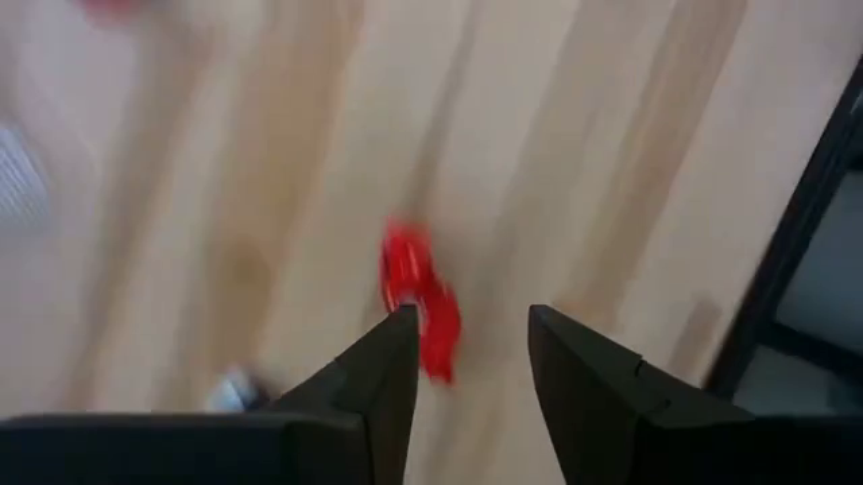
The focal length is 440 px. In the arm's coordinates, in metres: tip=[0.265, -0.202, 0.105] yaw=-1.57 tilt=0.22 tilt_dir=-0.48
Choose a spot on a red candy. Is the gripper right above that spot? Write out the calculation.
Red candy: at (411, 283)
Going straight down, the gripper lands at: (434, 252)
Error right in the picture ~ -0.012 m
Error up in the picture ~ -0.011 m
Picture right, in the arm's axes = (cos(yaw), sin(yaw)) = (cos(-1.57), sin(-1.57)) = (0.001, -1.000)
Picture up, in the arm's axes = (-sin(yaw), cos(yaw)) = (1.000, 0.001)
Move = error right * picture right + error up * picture up = -0.012 * (0.001, -1.000) + (-0.011) * (1.000, 0.001) = (-0.011, 0.012) m
Goal = tip + move = (0.265, -0.202) + (-0.011, 0.012) = (0.254, -0.190) m
Distance to move = sqrt((-0.011)**2 + 0.012**2) = 0.016 m
Lined up (within 0.02 m)? 0.016 < 0.02, so yes
